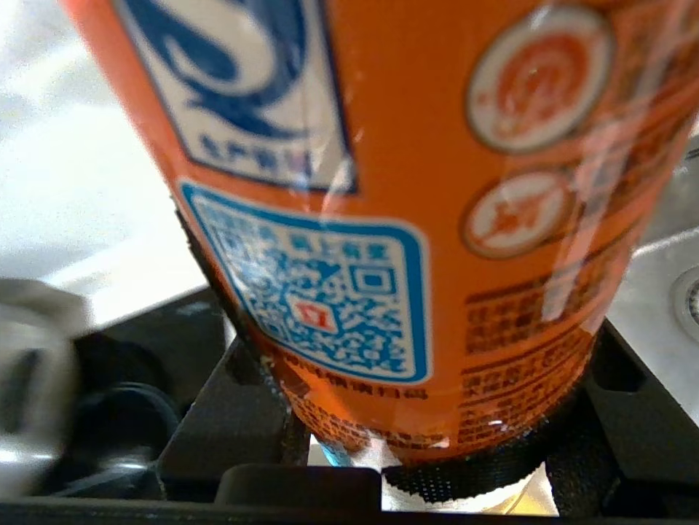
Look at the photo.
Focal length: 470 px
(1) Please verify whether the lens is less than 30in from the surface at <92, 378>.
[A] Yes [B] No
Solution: [A]
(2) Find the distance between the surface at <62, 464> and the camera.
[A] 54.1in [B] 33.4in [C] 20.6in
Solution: [C]
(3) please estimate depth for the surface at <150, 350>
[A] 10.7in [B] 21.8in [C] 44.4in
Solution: [B]
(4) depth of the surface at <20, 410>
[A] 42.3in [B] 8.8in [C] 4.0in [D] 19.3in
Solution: [D]
